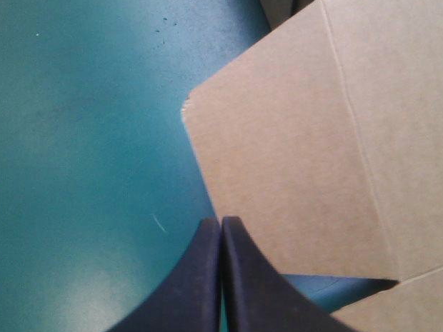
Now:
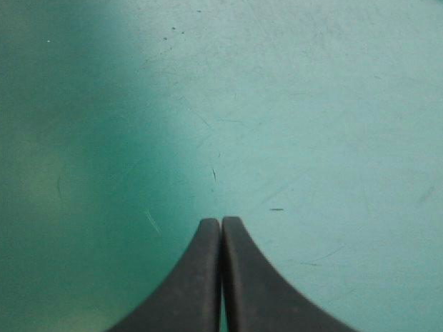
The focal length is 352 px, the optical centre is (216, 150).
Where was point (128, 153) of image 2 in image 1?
[129, 157]
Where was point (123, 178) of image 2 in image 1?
[127, 182]
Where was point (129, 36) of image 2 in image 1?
[120, 28]
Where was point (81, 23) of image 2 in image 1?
[69, 13]
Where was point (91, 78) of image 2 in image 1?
[86, 77]
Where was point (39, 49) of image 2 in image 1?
[28, 44]
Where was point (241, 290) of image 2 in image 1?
on the gripper
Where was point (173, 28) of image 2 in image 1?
[164, 19]
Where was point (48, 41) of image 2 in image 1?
[36, 34]
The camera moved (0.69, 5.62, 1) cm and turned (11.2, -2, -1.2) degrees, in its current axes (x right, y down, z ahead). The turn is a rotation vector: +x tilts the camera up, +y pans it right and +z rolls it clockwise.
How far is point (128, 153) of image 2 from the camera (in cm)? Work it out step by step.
Match in image 1: (129, 157)
Lens distortion: small
Corrected for the turn = (129, 157) rotated by (-11.2, 2, 1.2) degrees = (139, 225)
Shift in y = 225 - 153 = 72 px
Pixels from centre = 225 - 150 = 75 px
Depth = (focal length * move down - pixels from centre * move ahead) / shift = (352 * 5.62 - 75 * 1) / 72 = (1978.24 - 75) / 72 = 1903.24 / 72 = 26.4 cm
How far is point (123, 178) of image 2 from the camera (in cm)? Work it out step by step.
Match in image 1: (127, 182)
Lens distortion: small
Corrected for the turn = (127, 182) rotated by (-11.2, 2, 1.2) degrees = (136, 251)
Shift in y = 251 - 178 = 73 px
Pixels from centre = 251 - 150 = 101 px
Depth = (focal length * move down - pixels from centre * move ahead) / shift = (352 * 5.62 - 101 * 1) / 73 = (1978.24 - 101) / 73 = 1877.24 / 73 = 25.7 cm
